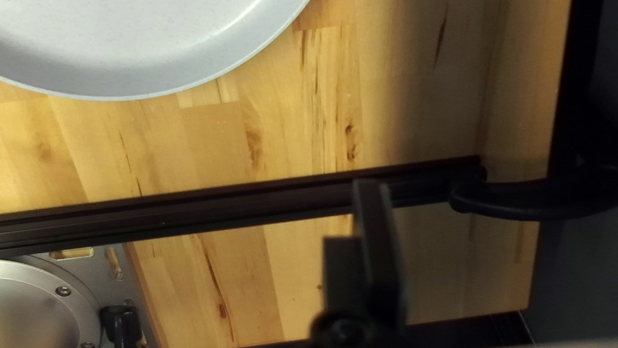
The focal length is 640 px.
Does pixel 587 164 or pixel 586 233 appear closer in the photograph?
pixel 587 164

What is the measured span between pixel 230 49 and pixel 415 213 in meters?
0.170

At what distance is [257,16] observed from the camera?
0.347 metres

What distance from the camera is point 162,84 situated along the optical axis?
353 mm

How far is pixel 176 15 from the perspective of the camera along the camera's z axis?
34.7cm

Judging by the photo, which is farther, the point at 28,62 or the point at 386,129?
the point at 386,129

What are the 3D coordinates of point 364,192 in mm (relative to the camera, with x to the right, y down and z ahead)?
(11, 4, 135)

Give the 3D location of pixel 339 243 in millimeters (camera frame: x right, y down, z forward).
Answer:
(6, 14, 133)

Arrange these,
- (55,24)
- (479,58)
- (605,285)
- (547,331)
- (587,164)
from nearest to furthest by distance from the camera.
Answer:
1. (55,24)
2. (479,58)
3. (587,164)
4. (605,285)
5. (547,331)

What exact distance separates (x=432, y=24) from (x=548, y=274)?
1.069 ft

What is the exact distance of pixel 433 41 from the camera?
0.369 metres

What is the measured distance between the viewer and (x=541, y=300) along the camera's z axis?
0.617 m

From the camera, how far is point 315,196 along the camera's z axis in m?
0.408

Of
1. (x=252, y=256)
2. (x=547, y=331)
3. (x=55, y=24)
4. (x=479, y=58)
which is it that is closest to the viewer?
(x=55, y=24)

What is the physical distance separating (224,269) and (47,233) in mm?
119

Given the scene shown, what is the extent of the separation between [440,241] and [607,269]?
0.505 ft

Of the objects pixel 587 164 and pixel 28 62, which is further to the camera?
pixel 587 164

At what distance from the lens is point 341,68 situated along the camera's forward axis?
0.373 m

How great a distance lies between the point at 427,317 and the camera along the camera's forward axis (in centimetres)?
49.5

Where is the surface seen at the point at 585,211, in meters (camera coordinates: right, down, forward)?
(0.164, 0.022, 0.383)

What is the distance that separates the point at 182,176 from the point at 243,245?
0.228ft

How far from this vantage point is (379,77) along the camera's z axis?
1.242 ft

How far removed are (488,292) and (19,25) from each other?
36.1cm
